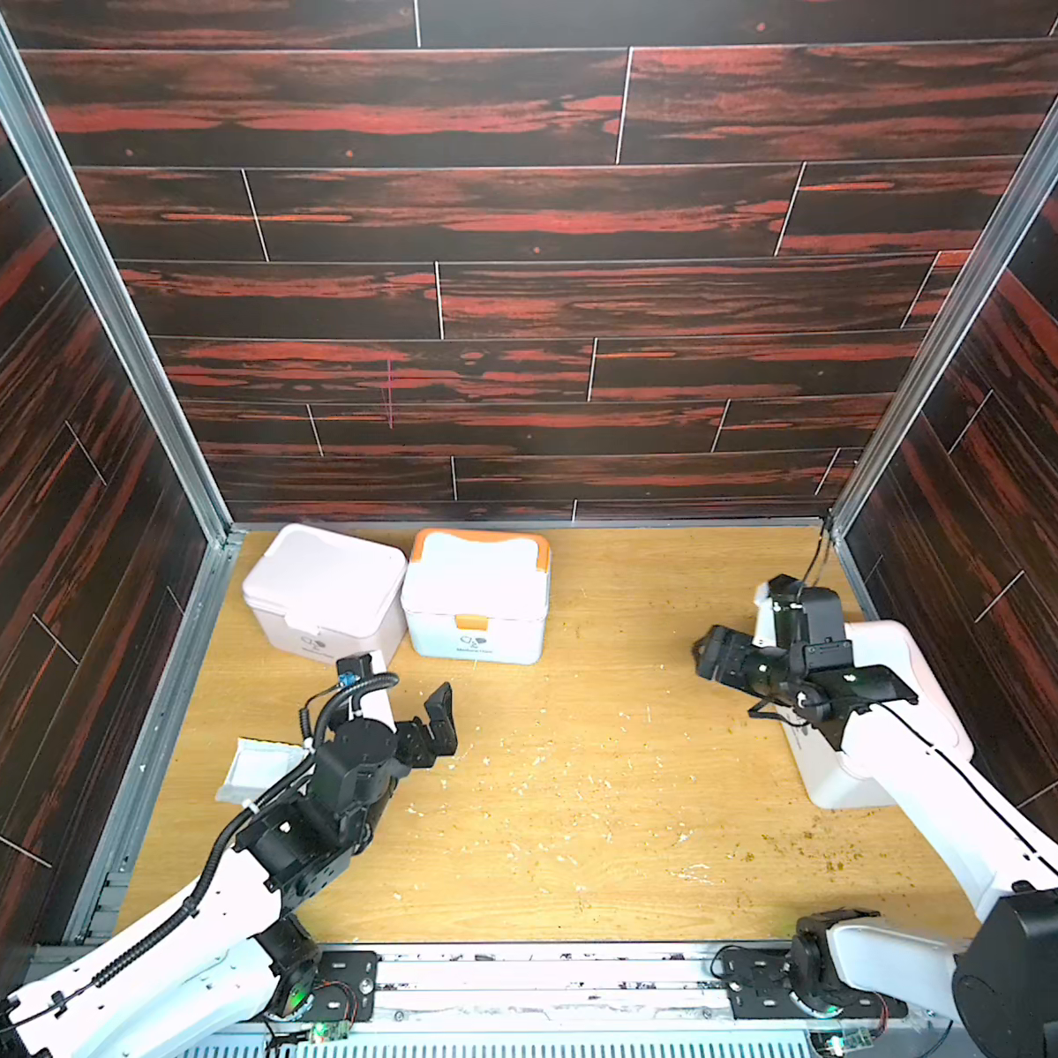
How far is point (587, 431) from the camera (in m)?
1.097
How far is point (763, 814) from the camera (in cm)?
88.7
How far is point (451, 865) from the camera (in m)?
0.845
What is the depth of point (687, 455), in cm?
111.8
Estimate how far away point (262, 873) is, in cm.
53.9
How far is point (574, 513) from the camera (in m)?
1.245
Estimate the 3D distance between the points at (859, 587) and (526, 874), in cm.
81.3
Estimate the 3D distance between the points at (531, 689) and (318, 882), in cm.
50.1
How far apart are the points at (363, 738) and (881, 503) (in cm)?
102.1
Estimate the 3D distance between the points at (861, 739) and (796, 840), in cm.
38.0
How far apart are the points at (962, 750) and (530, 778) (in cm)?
53.9
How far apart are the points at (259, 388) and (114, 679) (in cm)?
48.5
